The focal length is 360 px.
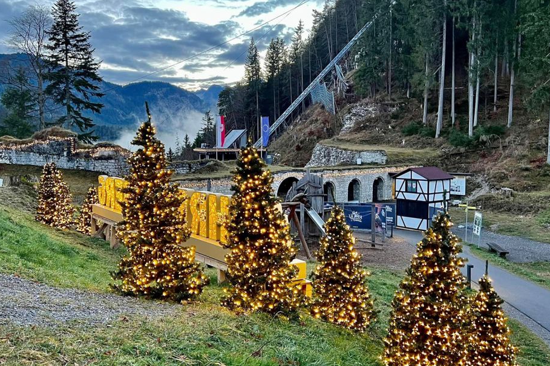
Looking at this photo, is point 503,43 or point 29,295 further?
point 503,43

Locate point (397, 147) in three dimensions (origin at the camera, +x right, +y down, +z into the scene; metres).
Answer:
(13.46, -3.93, 40.53)

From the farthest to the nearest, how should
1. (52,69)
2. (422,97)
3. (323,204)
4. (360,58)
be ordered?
1. (360,58)
2. (422,97)
3. (52,69)
4. (323,204)

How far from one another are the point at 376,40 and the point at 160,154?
4928 centimetres

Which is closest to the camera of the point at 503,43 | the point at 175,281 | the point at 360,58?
the point at 175,281

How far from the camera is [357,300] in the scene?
799 centimetres

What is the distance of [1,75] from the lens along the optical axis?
94.9 ft

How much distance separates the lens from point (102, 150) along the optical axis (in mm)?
27525

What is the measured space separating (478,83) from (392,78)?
749 inches

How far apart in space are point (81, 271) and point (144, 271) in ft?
11.1

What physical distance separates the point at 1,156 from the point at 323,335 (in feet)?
89.3

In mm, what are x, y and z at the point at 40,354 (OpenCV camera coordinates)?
(-2552, 1873, 3918)

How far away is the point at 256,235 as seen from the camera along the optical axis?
771cm

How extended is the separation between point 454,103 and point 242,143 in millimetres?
29444

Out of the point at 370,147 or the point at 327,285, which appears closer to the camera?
the point at 327,285

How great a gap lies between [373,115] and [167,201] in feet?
144

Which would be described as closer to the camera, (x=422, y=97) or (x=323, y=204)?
(x=323, y=204)

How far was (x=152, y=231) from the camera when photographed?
7.97 metres

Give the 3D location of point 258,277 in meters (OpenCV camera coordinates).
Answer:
(-0.34, 1.97, 7.55)

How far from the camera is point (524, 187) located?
26.6m

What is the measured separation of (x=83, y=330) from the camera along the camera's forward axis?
5058 mm

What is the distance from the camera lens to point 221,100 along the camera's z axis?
69577 millimetres

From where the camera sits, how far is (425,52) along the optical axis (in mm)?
40819
